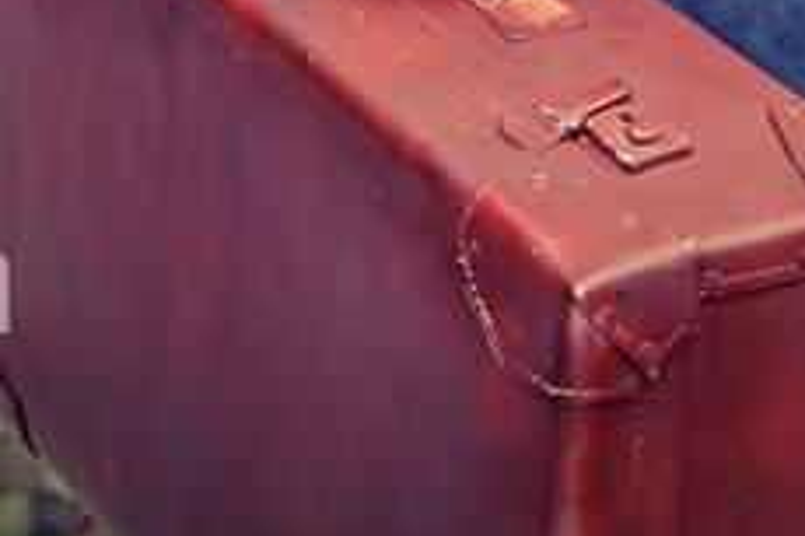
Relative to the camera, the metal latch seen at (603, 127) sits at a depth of 117.0 centimetres.
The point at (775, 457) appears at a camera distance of 116.2 centimetres.
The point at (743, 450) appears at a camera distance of 115.4 centimetres.
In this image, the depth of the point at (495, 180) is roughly 114.2 centimetres.
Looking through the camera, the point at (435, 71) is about 120.6 centimetres away.
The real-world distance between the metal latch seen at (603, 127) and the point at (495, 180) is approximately 4.9 centimetres.
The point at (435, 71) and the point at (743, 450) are 17.2 centimetres apart.
